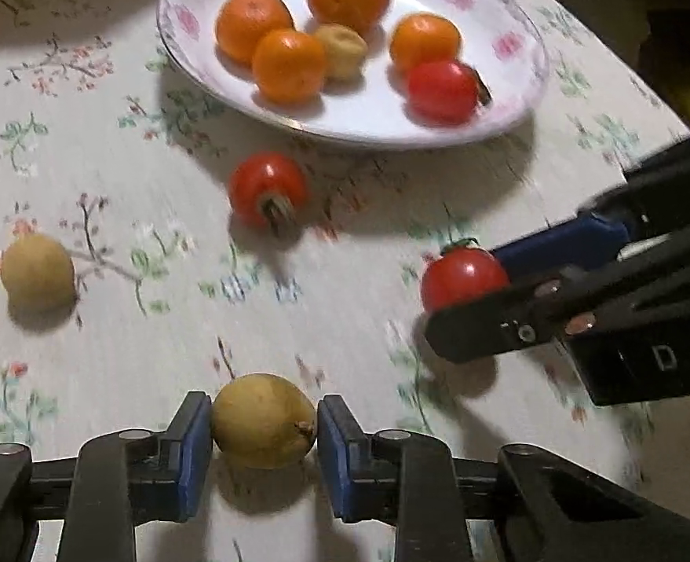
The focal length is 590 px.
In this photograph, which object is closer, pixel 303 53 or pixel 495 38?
pixel 303 53

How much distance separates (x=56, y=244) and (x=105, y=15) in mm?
167

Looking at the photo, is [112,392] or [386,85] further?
[386,85]

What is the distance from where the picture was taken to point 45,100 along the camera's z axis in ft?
0.771

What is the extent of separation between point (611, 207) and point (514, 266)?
0.129 ft

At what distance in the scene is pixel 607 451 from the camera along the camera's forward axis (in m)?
0.190

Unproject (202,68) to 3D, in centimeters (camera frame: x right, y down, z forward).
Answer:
(-5.7, -8.7, 22.4)

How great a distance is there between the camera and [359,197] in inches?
9.13

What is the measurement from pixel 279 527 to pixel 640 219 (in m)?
0.146

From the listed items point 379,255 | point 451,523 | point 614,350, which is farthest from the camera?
point 379,255

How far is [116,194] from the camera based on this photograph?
0.696 ft

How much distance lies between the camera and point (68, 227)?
0.657 ft

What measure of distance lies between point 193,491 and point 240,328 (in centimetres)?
8.7

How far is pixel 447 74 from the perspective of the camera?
23.3 centimetres

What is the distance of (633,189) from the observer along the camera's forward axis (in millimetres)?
170

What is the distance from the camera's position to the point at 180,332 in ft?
0.615

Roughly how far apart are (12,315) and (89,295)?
0.029 m

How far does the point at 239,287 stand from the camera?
20.1cm

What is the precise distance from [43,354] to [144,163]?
0.293ft

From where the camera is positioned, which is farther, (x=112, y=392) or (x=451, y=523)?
(x=112, y=392)

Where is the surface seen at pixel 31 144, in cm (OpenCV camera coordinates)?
(-13.2, -5.9, 22.0)

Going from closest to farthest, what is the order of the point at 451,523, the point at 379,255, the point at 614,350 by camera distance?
1. the point at 451,523
2. the point at 614,350
3. the point at 379,255

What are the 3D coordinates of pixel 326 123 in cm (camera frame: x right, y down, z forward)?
(-0.7, -6.6, 24.1)
